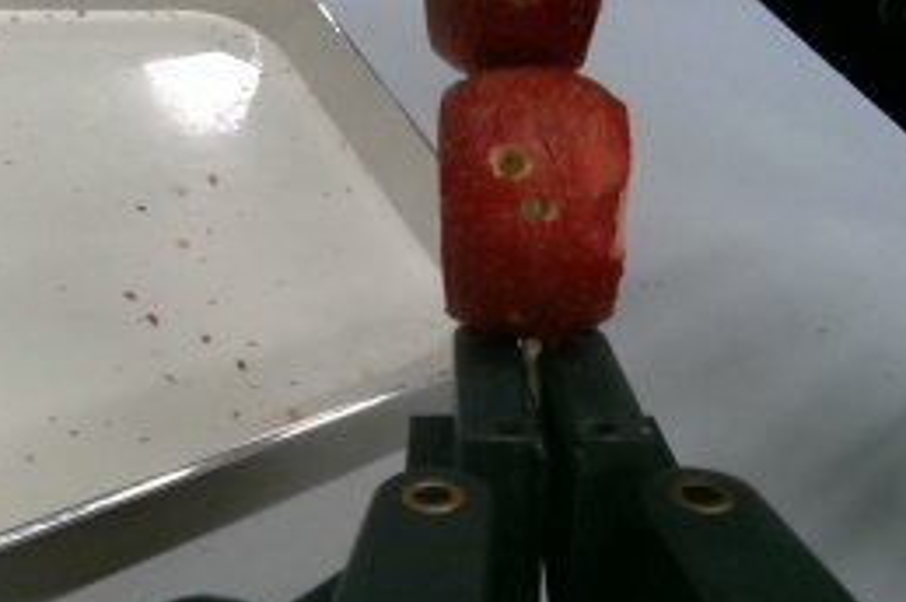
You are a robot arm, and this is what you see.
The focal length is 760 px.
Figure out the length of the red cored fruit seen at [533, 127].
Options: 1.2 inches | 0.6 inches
1.2 inches
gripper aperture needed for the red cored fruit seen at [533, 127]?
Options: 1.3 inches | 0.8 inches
0.8 inches
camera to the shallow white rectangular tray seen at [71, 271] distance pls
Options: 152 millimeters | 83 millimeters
152 millimeters
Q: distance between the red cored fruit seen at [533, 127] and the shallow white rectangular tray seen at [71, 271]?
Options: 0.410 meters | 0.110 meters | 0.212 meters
0.110 meters
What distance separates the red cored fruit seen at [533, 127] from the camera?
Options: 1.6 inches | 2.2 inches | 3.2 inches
3.2 inches
